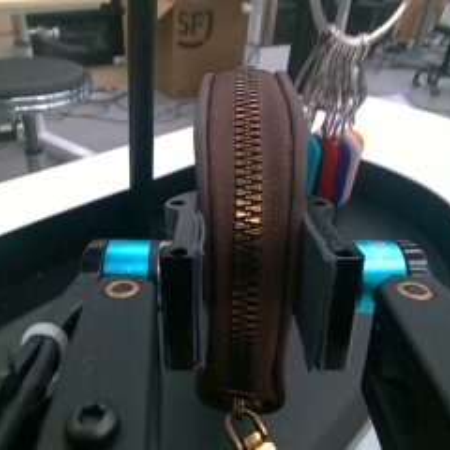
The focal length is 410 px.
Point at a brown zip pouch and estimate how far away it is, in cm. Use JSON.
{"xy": [250, 130], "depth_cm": 9.2}
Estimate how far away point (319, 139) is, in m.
0.229
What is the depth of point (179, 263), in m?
0.078
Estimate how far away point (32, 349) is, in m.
0.063
